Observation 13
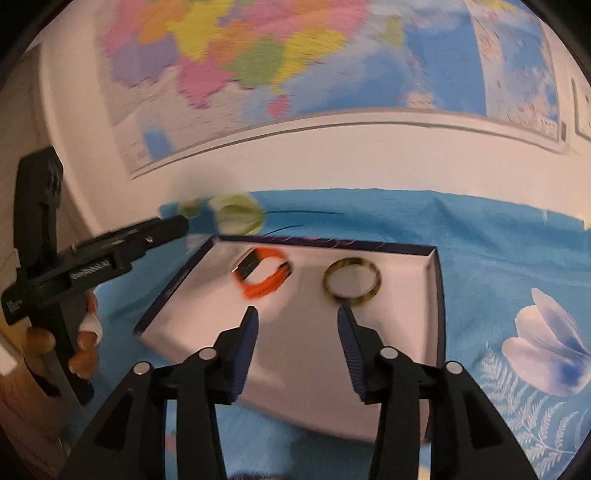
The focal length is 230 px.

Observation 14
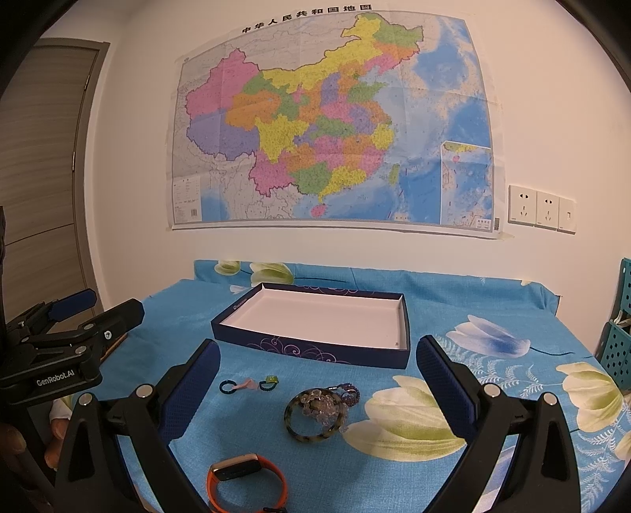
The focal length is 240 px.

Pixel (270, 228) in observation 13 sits 38.0 centimeters from the camera.
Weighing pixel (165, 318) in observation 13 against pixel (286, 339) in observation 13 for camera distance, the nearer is pixel (286, 339) in observation 13.
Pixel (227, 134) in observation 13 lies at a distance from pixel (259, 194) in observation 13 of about 11.8 centimeters.
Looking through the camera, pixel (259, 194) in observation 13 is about 36.3 centimeters away.
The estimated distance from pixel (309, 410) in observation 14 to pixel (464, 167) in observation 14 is 53.7 centimeters.
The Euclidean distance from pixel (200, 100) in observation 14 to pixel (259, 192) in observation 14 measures 39.0 centimeters.
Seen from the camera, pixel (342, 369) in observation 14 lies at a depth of 29.4 centimeters.
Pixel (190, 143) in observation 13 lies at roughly 35.4 centimeters from the camera.
